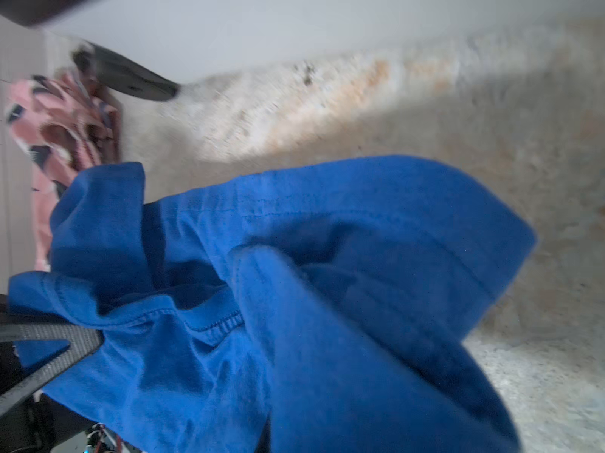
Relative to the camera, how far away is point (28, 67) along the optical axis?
0.483m

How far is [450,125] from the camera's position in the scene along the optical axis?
0.130 m

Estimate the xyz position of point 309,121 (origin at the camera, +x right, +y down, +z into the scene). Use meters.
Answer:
(0.005, -0.064, 0.172)

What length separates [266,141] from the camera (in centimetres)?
19.3

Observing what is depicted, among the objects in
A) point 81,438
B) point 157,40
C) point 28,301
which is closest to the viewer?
point 157,40

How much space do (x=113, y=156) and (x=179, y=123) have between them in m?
0.136

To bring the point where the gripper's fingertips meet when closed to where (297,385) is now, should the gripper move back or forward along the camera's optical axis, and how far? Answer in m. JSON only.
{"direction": "back", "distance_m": 0.019}

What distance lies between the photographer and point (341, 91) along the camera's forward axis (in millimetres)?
160

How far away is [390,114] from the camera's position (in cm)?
14.5

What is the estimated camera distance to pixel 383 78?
0.480 ft

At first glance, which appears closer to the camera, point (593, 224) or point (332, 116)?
point (593, 224)

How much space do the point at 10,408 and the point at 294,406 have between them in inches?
7.94

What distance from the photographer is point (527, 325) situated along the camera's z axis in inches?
4.50

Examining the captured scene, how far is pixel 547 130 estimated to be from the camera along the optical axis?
0.111 m

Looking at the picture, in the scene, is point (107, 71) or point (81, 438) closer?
point (107, 71)

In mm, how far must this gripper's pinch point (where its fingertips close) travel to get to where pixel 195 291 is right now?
100

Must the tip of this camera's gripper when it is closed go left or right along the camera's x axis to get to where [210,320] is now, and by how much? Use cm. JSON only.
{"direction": "left", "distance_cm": 5.3}

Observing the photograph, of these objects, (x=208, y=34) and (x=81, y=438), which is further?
(x=81, y=438)

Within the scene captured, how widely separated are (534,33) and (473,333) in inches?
5.02

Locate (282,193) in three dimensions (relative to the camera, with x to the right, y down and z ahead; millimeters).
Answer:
(-11, -16, 138)

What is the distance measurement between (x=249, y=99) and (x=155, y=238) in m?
0.118

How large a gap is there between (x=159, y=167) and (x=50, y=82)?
7.99 inches

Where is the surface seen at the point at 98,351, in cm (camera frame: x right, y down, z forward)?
(-13.8, 7.9, 16.8)

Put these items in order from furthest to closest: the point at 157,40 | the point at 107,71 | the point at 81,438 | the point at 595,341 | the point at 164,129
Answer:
1. the point at 81,438
2. the point at 164,129
3. the point at 107,71
4. the point at 157,40
5. the point at 595,341

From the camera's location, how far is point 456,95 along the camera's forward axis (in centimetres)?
12.8

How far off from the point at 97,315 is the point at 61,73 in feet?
1.444

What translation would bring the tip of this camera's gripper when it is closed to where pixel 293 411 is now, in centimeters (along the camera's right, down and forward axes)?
(-0.1, -0.8, -2.3)
